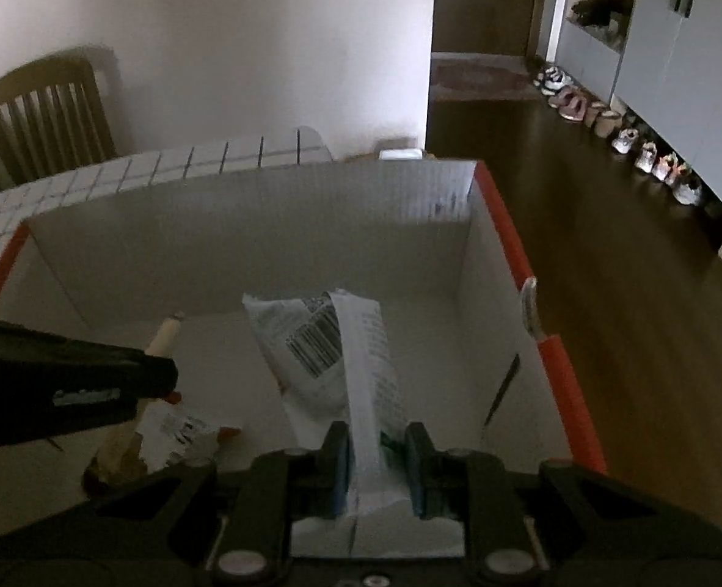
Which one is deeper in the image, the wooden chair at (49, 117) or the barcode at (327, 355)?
wooden chair
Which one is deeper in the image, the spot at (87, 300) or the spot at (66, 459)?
spot at (87, 300)
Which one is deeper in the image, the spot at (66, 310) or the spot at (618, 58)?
spot at (618, 58)
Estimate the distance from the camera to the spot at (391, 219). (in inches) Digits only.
10.1
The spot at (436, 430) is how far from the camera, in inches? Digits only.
9.5
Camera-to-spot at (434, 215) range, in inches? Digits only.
10.0
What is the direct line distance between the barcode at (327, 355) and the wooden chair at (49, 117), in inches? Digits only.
47.1
